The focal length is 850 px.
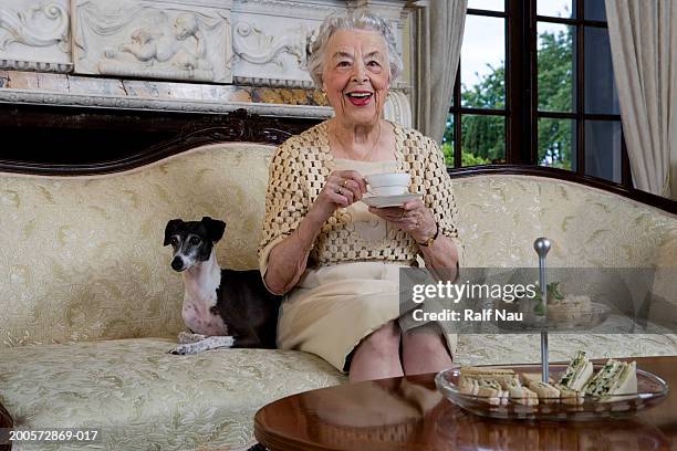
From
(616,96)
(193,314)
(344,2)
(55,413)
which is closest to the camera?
(55,413)

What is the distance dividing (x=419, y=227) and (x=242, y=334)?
1.70ft

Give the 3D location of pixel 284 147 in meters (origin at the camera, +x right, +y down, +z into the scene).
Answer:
(-0.14, -0.20, 2.24)

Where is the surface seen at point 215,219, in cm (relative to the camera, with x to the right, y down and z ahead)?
(-34, -2, 237)

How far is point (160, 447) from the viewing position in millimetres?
1691

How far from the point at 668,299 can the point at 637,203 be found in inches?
17.0

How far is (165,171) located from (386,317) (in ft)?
3.15

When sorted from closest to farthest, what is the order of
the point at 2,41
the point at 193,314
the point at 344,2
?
the point at 193,314 < the point at 2,41 < the point at 344,2

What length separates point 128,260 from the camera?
2297 millimetres

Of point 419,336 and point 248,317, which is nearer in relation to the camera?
point 419,336

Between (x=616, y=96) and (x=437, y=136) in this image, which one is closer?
(x=437, y=136)

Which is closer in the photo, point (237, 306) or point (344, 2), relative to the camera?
point (237, 306)

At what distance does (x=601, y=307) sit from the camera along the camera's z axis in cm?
243

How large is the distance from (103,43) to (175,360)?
66.4 inches

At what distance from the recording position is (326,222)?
2131 millimetres

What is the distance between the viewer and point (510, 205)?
2.77 meters

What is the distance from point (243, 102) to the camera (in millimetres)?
3398

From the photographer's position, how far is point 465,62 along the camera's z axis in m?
4.46

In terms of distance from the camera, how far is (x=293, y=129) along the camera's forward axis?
272 cm

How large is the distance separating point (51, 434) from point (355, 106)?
108 centimetres

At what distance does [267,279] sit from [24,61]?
1.53 m

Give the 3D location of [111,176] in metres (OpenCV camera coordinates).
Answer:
(-0.65, -0.14, 2.43)

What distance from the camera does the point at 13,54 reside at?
305 cm
